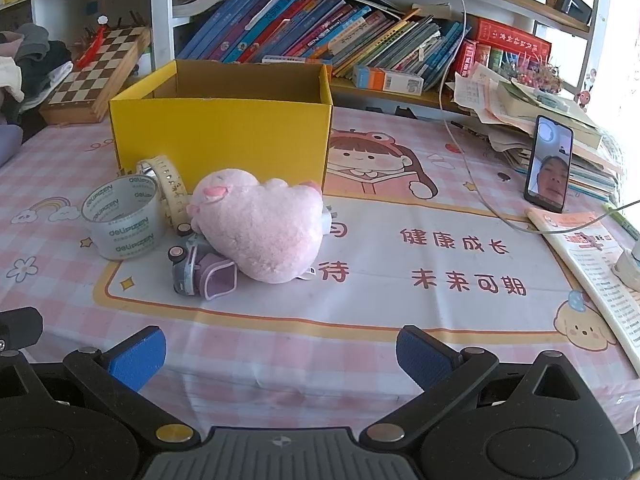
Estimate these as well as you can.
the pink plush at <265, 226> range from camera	25.6 centimetres
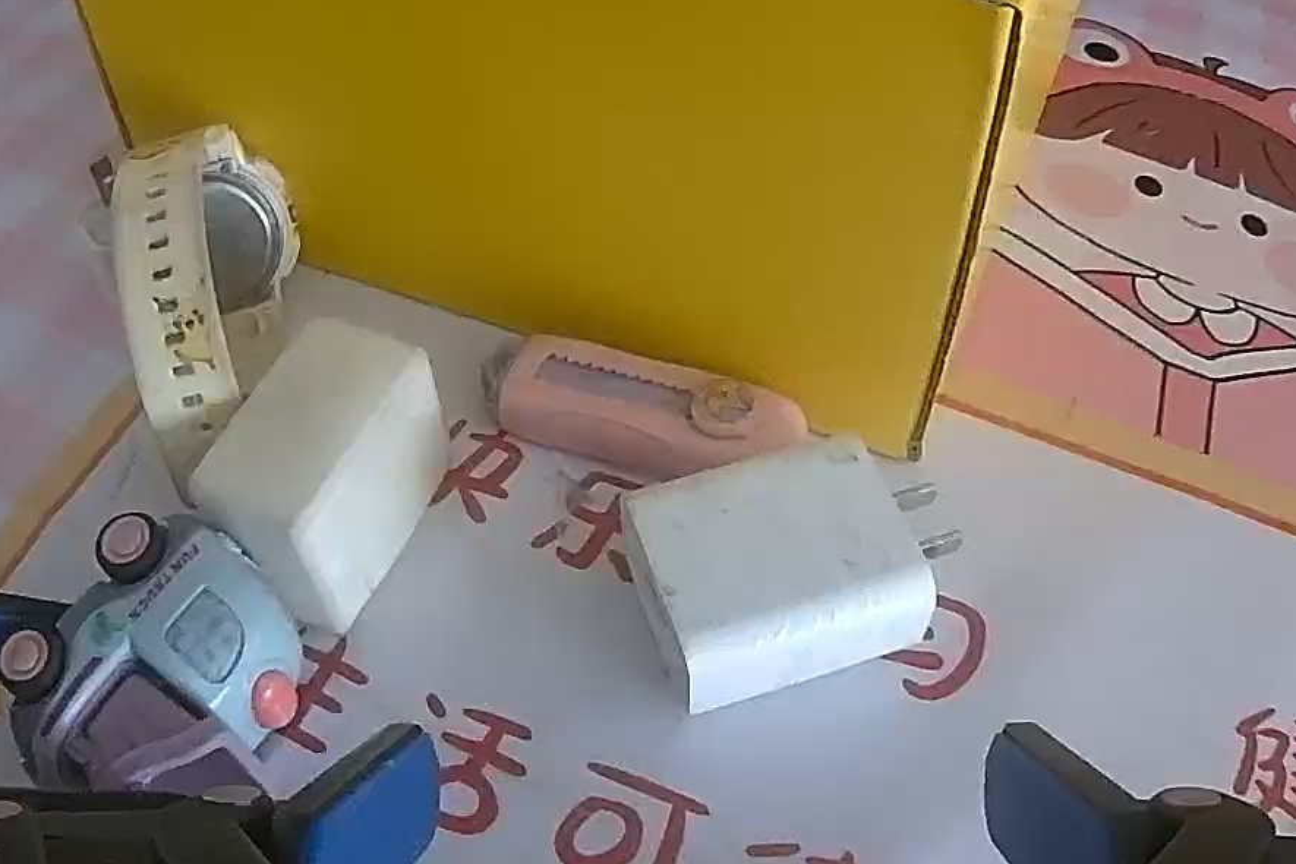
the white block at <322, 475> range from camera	19.6 centimetres
